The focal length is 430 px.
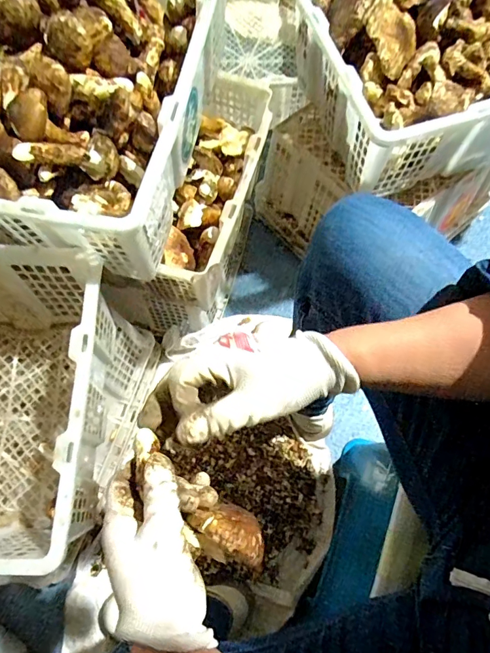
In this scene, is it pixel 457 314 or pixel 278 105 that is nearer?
pixel 457 314

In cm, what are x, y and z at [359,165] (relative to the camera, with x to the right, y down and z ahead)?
(17.5, -23.5, 69.8)

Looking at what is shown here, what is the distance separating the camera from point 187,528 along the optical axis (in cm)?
32.2

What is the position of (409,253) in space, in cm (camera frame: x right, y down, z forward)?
(14.5, -5.9, 39.4)

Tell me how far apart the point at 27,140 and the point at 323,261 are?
35.5 cm

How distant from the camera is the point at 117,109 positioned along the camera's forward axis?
1.728 ft

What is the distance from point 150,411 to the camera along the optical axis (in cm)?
34.3

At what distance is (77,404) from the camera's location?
1.461 feet

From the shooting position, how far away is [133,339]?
760mm

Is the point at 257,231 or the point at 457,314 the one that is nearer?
the point at 457,314

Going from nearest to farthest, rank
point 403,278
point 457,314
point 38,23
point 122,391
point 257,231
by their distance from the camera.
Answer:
point 457,314, point 403,278, point 38,23, point 122,391, point 257,231

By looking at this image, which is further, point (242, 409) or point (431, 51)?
point (431, 51)

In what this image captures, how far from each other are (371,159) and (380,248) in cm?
31.3

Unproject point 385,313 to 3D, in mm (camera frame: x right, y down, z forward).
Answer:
(128, -6, 398)

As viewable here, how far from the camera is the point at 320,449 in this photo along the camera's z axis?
2.648ft

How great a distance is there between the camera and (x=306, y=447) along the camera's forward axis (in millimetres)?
803

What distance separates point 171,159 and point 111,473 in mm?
553

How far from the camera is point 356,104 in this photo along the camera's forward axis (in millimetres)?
622

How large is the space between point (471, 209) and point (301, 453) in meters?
0.623

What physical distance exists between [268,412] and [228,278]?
66.2 cm

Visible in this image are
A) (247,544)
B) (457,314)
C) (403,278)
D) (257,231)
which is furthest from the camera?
(257,231)

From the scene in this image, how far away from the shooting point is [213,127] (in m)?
0.762

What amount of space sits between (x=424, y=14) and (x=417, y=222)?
0.495 metres
